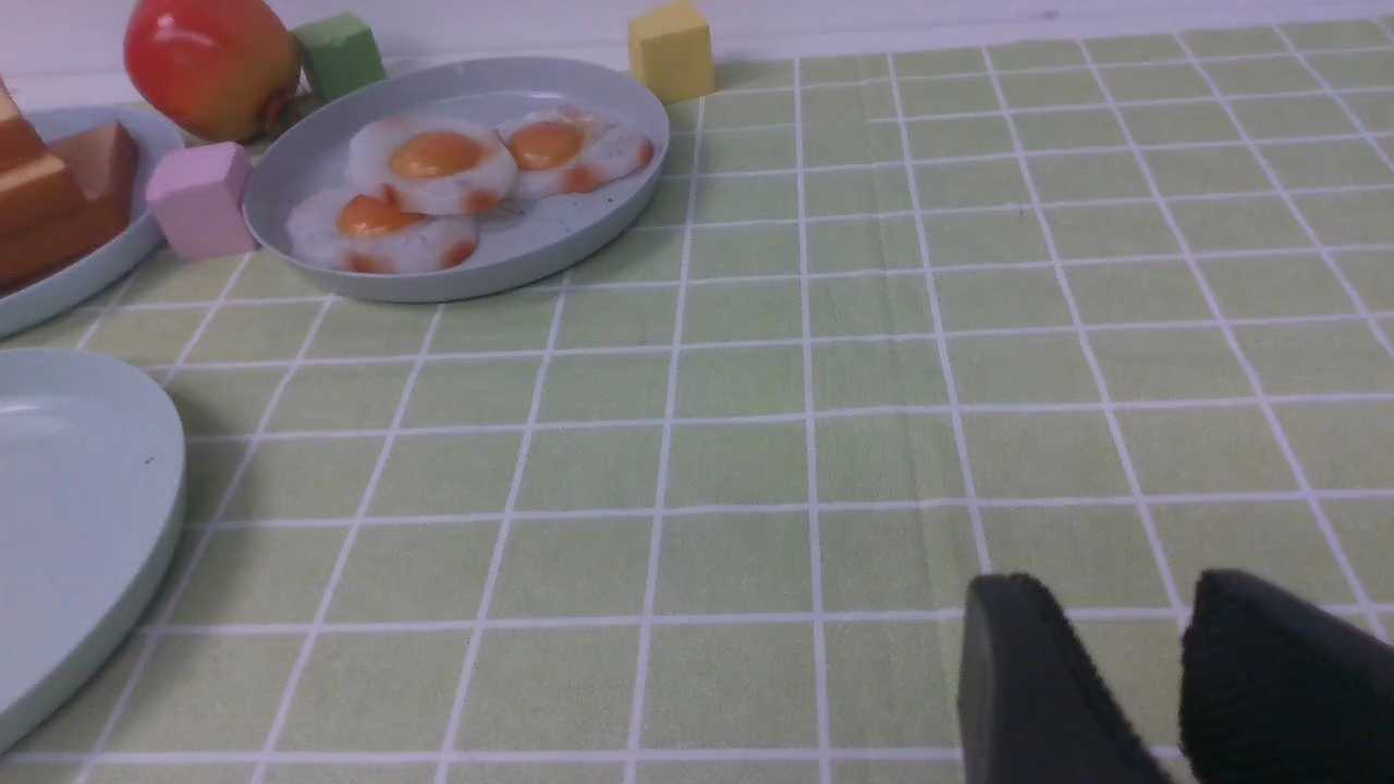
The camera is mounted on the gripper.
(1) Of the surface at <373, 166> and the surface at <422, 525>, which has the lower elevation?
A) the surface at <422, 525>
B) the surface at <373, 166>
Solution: A
